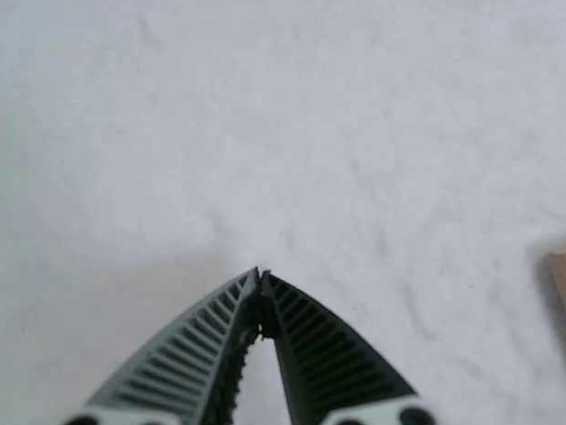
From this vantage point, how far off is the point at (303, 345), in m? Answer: Approximately 0.096 m
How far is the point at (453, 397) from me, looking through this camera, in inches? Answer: Approximately 5.3 in
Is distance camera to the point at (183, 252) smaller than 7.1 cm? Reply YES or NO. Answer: NO
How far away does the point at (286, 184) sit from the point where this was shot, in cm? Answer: Approximately 13.5 cm
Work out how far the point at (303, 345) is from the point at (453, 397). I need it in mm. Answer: Approximately 71 mm
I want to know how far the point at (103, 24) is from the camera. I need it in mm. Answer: Approximately 135 mm
